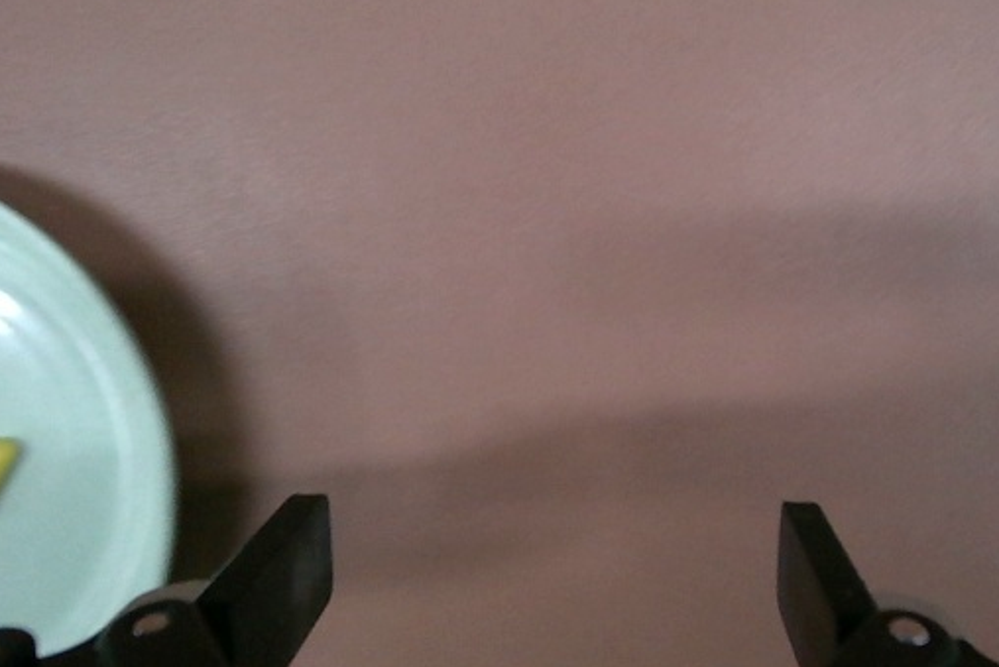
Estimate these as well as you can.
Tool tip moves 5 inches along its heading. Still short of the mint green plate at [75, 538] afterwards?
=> no
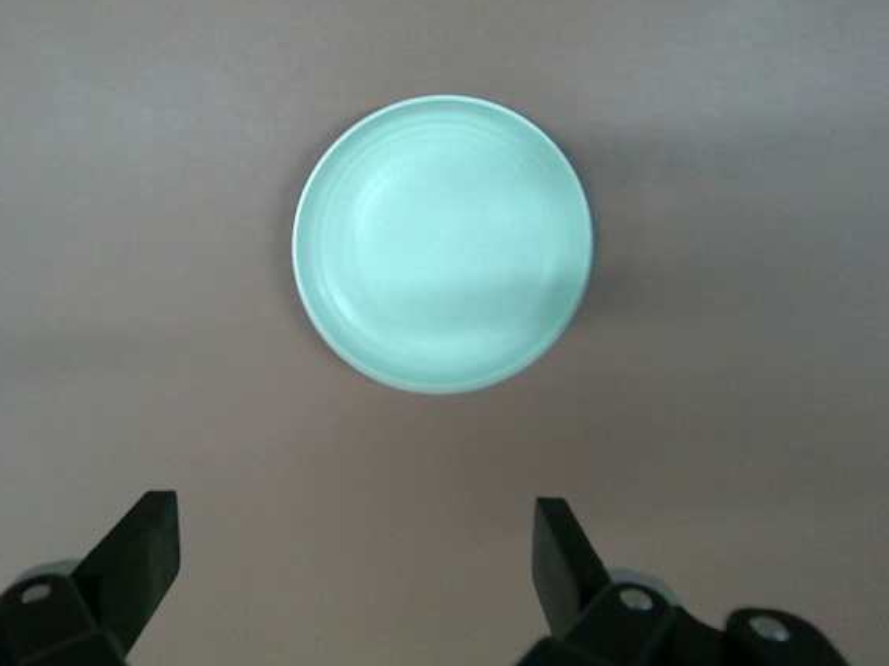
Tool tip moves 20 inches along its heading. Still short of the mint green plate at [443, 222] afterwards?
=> no
